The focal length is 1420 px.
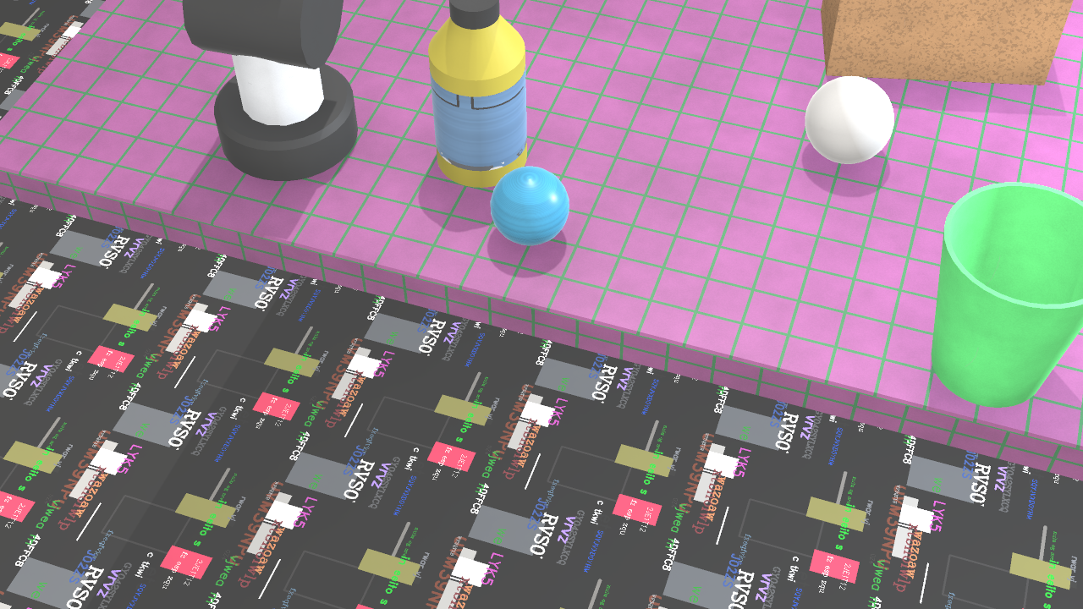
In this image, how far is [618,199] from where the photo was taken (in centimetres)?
91.9

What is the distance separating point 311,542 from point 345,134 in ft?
2.195

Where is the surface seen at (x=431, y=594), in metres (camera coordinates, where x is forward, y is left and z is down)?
(1.442, 0.111, 0.294)

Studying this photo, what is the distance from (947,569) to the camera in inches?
57.37

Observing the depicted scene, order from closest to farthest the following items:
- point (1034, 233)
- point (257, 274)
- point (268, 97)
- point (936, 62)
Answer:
point (1034, 233) → point (268, 97) → point (936, 62) → point (257, 274)

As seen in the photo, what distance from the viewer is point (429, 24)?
3.403ft

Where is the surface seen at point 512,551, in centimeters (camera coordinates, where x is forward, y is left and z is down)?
(147.4, 3.0, 25.7)

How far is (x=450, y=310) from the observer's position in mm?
890

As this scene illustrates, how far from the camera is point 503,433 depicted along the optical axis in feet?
5.156

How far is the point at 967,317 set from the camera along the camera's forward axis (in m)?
0.758

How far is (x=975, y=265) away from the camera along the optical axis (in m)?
0.814

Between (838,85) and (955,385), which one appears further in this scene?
(838,85)

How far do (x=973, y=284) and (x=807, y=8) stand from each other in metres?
0.376

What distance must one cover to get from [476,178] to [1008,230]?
0.330m

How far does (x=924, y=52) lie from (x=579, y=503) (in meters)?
0.697

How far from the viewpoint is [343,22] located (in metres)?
1.039

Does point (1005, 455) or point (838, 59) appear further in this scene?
point (838, 59)
